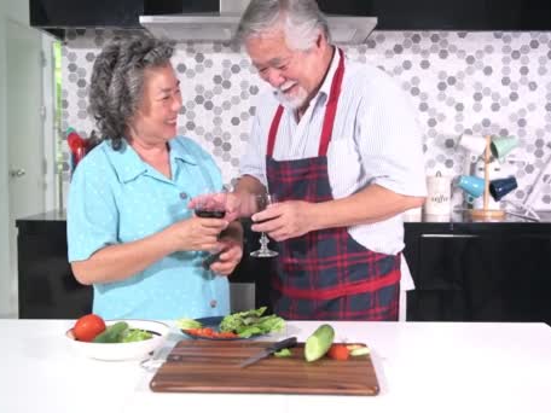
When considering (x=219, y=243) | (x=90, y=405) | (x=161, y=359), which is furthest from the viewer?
(x=219, y=243)

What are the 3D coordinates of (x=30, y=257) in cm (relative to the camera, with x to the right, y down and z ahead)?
(-118, 25, 349)

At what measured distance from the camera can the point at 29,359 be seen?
163 centimetres

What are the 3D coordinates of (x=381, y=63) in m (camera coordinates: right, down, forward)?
(0.59, -0.80, 4.06)

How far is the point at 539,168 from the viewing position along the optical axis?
4.11m

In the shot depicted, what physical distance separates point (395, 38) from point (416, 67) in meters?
0.20

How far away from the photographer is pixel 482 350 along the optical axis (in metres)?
1.71

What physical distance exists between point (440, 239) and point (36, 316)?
1.99 m

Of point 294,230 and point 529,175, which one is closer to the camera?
point 294,230

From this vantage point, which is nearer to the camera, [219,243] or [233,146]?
[219,243]

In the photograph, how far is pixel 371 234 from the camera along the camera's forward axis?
2.29m

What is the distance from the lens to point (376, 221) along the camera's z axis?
223 centimetres

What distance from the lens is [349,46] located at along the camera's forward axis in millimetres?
4037

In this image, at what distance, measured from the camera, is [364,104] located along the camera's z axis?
2.22 m

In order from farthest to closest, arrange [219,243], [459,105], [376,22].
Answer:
1. [459,105]
2. [376,22]
3. [219,243]

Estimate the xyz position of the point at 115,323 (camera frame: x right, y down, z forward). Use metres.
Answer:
(-0.38, 0.27, 1.71)

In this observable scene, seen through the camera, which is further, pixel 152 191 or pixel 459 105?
pixel 459 105

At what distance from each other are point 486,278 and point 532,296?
24 centimetres

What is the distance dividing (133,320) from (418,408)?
2.44ft

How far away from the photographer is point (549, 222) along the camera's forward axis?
3491 mm

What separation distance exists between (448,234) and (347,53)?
1232 millimetres

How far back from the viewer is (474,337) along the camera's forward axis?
1.83 m

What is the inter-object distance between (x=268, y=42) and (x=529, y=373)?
117cm
